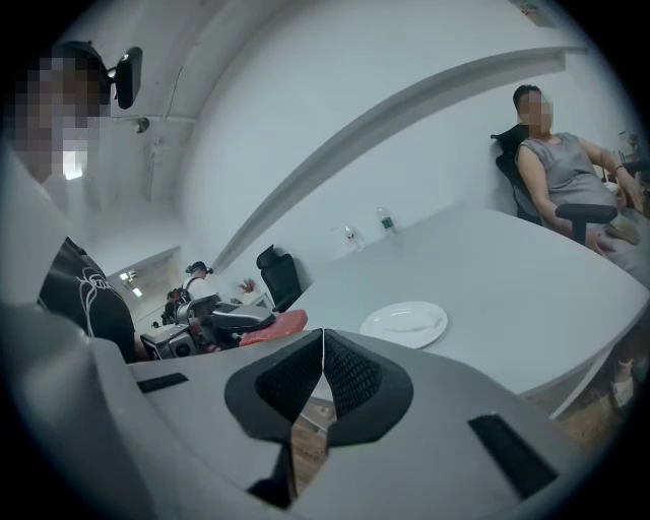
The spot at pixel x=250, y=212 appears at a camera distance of 50.6 inches.
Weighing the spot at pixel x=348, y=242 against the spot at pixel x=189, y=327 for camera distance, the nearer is the spot at pixel x=189, y=327.
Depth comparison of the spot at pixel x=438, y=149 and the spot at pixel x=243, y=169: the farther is the spot at pixel x=243, y=169.
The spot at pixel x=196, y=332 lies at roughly 6.4 inches from the camera.
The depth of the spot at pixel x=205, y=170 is 54.0 inches.
